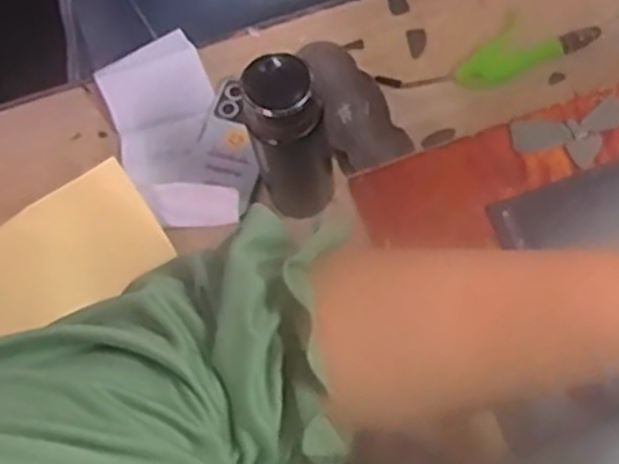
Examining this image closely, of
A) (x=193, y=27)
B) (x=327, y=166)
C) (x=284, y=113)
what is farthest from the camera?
(x=193, y=27)

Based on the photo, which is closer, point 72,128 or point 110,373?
point 110,373

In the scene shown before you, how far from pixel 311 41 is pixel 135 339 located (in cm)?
69.8

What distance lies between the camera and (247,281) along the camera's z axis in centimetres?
32.2

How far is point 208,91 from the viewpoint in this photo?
3.052 feet

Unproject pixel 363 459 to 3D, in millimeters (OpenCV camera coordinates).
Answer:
(35, 145, 515)

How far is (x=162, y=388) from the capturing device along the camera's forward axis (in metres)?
0.303

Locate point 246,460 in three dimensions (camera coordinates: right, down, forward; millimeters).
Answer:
(-24, 90, 325)

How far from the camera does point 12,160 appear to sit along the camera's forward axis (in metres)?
0.953

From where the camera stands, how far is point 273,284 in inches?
12.63

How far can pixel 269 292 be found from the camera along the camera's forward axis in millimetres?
319

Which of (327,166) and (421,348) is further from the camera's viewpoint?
(327,166)

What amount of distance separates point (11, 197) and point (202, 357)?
68.1 cm

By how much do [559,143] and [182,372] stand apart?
0.395 meters

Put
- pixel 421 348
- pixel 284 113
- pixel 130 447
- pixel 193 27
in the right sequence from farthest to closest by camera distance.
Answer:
1. pixel 193 27
2. pixel 284 113
3. pixel 421 348
4. pixel 130 447

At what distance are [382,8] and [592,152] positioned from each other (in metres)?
0.454

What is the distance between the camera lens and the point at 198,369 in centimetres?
31.0

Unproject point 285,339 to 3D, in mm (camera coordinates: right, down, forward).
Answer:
(-8, 42, 314)

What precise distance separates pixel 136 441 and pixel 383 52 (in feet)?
2.396

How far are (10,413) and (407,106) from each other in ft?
2.260

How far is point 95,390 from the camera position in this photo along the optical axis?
0.291 m

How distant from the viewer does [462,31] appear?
955 mm
